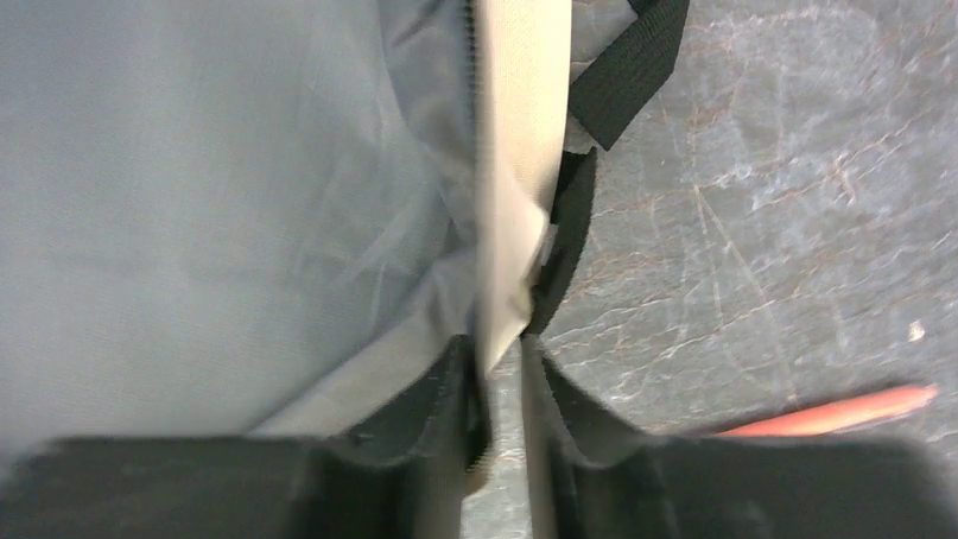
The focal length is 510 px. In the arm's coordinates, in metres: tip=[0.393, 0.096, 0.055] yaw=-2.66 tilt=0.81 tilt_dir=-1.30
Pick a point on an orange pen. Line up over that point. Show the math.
Orange pen: at (832, 412)
Going straight down, the gripper lands at: (474, 323)
Gap right in the image ≈ 0.162 m
Gap up in the image ≈ -0.046 m
Image right, in the arm's axes = (cos(yaw), sin(yaw)) = (cos(-2.66), sin(-2.66)) = (-0.886, -0.463)
Image up, in the arm's axes = (-sin(yaw), cos(yaw)) = (0.463, -0.886)
Move = gap right · image right + gap up · image up = 0.162 · (-0.886, -0.463) + (-0.046) · (0.463, -0.886) = (-0.165, -0.034) m
Target = tip + move = (0.393, 0.096) + (-0.165, -0.034) = (0.228, 0.062) m
Length of the move = √((-0.165)² + (-0.034)²) = 0.168 m
Lined up before the move (within 0.02 m)? 0.168 ≥ 0.02, so no
